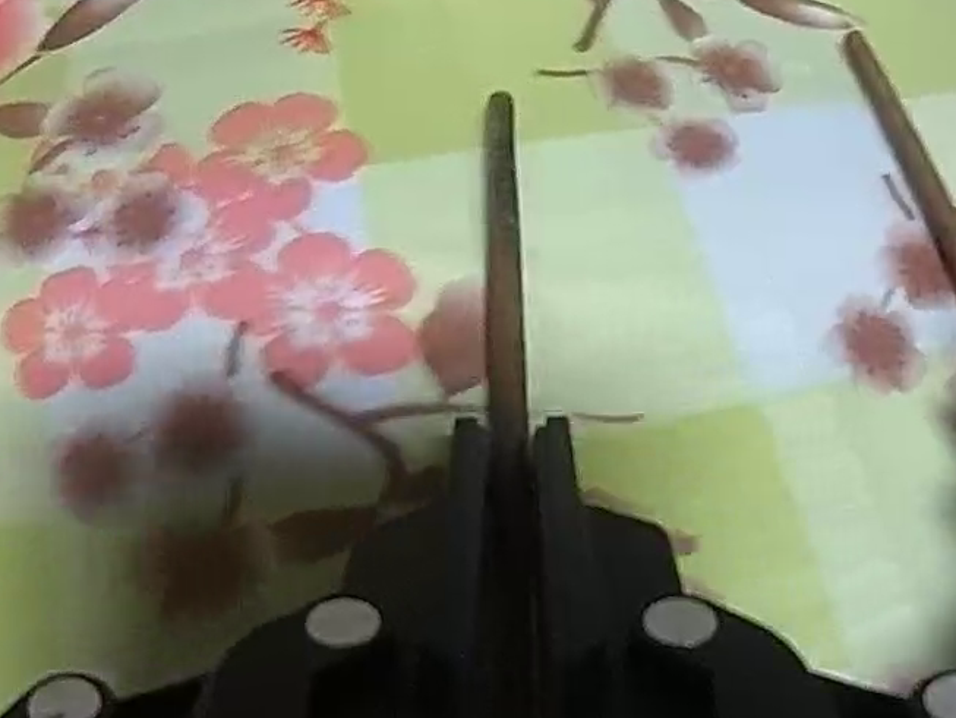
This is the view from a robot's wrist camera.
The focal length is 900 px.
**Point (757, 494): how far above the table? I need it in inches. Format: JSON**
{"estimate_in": 0.0}

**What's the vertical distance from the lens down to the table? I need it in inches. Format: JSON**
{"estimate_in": 5.1}

